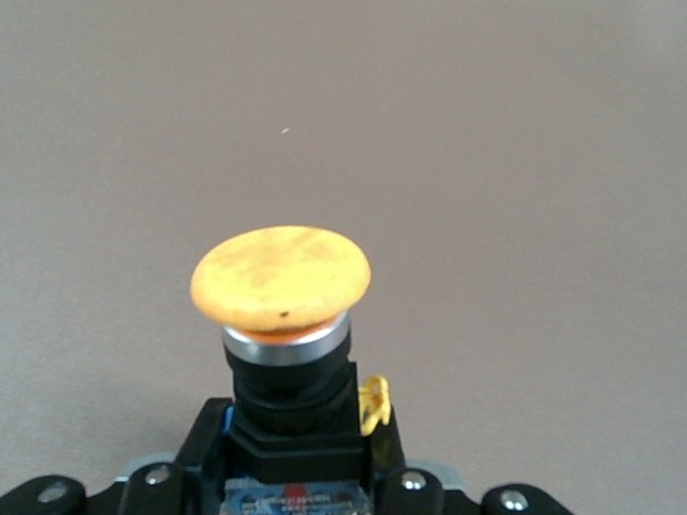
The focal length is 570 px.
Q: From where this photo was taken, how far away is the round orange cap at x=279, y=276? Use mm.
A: 119 mm
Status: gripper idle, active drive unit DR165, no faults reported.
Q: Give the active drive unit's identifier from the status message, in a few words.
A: DR165
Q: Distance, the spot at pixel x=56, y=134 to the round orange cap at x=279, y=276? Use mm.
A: 240 mm
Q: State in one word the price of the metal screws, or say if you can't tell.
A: Unknown
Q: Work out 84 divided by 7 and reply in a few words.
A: It is 12
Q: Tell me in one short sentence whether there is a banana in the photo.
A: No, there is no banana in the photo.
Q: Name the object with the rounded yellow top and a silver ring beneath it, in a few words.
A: A mushroom-shaped push button
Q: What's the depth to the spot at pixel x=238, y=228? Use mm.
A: 269 mm
